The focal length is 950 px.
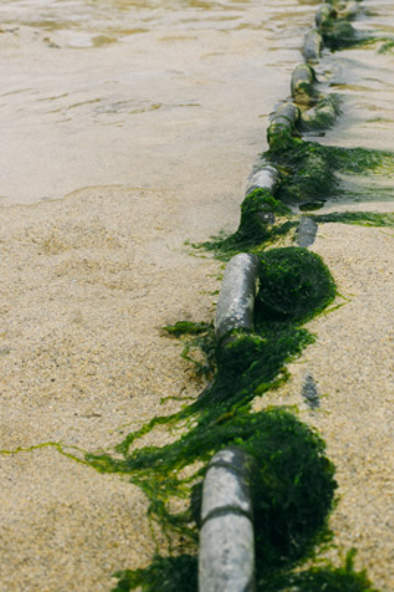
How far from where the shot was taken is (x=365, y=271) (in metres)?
2.84

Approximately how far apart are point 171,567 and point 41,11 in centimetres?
573

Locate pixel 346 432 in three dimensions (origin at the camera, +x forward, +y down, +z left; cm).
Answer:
(213, 30, -33)

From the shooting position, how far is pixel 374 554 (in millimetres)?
1849

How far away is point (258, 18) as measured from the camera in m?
6.48

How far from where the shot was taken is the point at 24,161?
4230 mm

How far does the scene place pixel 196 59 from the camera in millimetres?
5598

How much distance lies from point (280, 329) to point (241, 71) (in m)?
3.08

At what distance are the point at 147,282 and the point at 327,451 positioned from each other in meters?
1.18

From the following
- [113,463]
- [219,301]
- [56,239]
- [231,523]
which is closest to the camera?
[231,523]

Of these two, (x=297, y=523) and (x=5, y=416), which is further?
(x=5, y=416)

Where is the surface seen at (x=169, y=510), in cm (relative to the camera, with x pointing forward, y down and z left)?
(208, 45, 6)

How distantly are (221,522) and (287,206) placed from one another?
1879 mm

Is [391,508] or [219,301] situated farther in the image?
[219,301]

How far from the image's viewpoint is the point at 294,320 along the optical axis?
2.62 metres

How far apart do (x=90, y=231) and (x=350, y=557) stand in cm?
189

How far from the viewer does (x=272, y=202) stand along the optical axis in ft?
10.7

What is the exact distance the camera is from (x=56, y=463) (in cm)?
224

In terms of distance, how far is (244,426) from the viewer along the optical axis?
2.14 metres

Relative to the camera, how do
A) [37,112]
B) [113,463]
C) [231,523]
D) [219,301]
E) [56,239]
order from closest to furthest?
[231,523], [113,463], [219,301], [56,239], [37,112]

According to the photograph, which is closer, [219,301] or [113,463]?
[113,463]

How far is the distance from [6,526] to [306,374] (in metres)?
0.78

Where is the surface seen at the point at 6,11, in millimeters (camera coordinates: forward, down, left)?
(6925, -2069, 1383)
